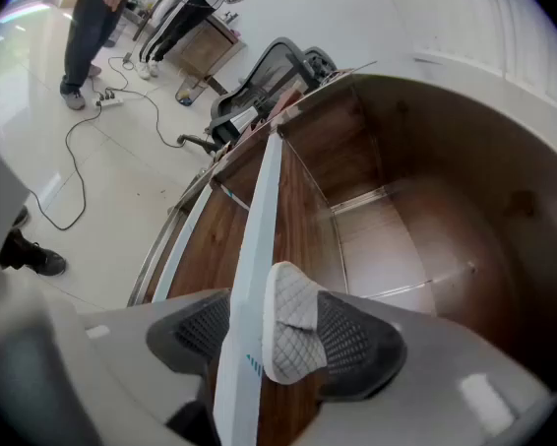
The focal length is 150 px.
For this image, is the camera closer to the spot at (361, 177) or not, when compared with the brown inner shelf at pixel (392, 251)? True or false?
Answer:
False
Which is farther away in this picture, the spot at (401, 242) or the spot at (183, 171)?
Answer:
The spot at (183, 171)
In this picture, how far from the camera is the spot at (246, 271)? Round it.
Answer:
Approximately 13 centimeters
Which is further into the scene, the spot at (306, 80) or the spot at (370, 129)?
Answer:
The spot at (306, 80)
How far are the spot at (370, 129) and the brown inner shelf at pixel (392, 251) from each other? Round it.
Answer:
Approximately 37 centimeters
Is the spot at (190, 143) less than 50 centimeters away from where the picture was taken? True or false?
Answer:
False
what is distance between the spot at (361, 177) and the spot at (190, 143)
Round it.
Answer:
Approximately 125 centimeters
